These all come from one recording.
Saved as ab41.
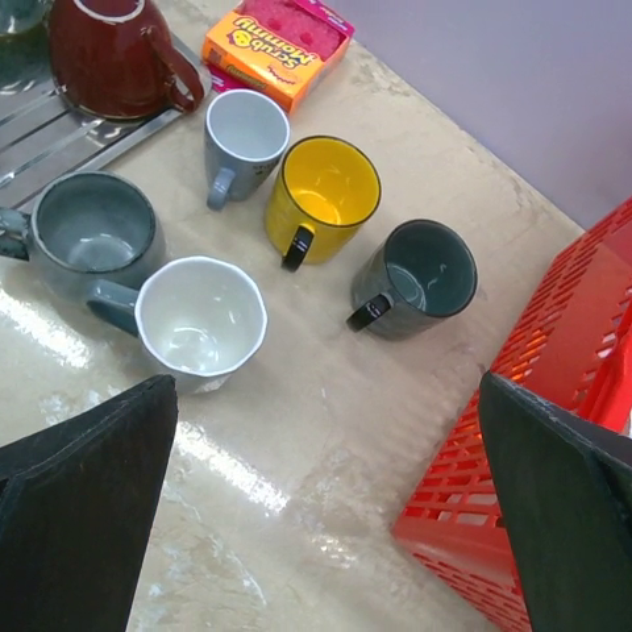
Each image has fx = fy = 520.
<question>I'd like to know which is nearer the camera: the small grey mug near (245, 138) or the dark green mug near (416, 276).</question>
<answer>small grey mug</answer>
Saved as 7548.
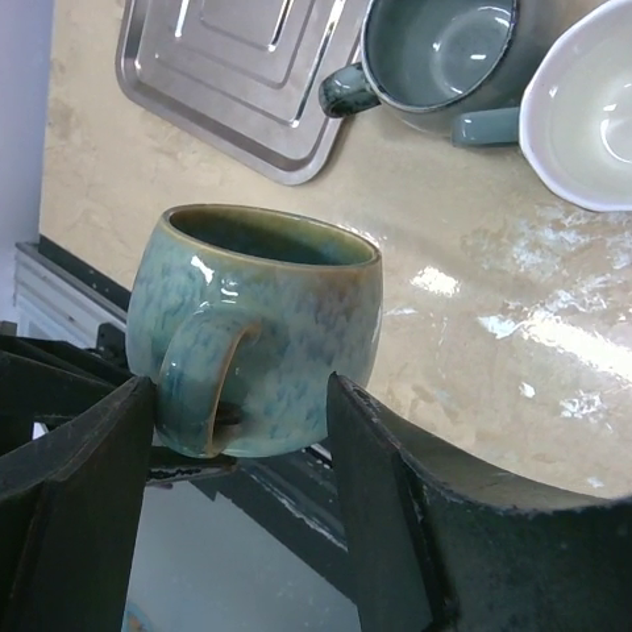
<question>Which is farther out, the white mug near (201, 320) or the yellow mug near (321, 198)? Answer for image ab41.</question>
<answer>yellow mug</answer>
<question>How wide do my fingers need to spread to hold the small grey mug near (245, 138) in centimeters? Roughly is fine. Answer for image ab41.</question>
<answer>7</answer>
